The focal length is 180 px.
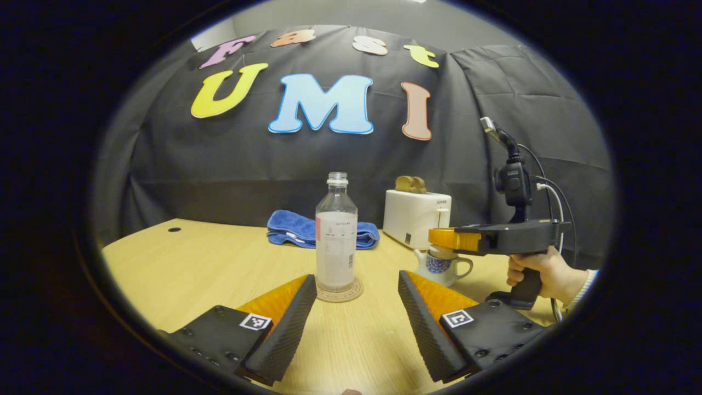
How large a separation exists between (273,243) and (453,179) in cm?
67.1

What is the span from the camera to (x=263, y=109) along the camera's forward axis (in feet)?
1.749

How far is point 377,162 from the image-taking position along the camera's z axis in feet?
2.050

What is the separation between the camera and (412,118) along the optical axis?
58.9 cm

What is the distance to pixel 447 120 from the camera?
0.577 meters

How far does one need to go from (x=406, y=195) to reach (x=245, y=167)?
566mm

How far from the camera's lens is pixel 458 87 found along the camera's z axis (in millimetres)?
556

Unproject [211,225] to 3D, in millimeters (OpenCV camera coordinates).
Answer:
(-545, 108, 517)

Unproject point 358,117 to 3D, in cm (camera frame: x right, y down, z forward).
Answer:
(2.6, -36.0, 59.2)

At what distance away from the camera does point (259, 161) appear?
0.556 m

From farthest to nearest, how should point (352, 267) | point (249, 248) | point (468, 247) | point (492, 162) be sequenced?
point (492, 162), point (249, 248), point (352, 267), point (468, 247)

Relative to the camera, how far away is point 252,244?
1.392 ft

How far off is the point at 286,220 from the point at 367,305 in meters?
0.405

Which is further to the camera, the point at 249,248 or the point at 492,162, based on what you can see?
the point at 492,162

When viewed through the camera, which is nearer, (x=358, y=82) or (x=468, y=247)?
(x=468, y=247)

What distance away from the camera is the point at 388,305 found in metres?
0.227

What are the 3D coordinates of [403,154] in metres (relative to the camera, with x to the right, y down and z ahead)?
(0.193, -0.195, 0.603)

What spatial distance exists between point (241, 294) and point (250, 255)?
162 mm

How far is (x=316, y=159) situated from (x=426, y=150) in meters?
0.414

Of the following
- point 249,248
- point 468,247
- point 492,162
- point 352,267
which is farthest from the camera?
point 492,162

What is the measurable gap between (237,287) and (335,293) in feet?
0.585

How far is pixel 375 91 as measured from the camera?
1.938 feet

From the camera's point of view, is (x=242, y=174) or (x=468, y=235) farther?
(x=242, y=174)
